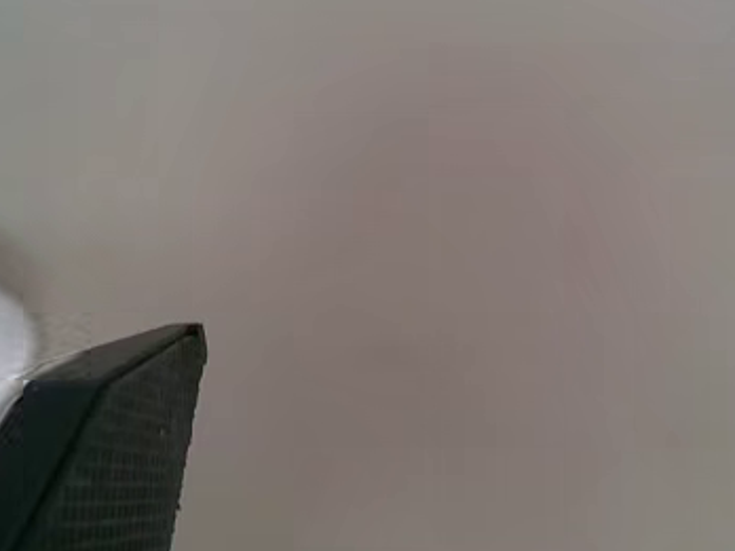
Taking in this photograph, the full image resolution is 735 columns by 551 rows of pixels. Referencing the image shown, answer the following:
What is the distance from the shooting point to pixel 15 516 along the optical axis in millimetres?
62

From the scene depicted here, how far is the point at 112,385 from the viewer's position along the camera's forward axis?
77mm

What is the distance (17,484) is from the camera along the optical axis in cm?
6.5

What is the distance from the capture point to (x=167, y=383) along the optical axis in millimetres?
92

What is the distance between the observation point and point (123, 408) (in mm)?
78

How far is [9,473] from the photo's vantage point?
6.6 cm

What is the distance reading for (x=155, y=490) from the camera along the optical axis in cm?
8.6

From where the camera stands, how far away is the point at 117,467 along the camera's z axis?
75 millimetres

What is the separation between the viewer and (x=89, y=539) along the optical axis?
69mm
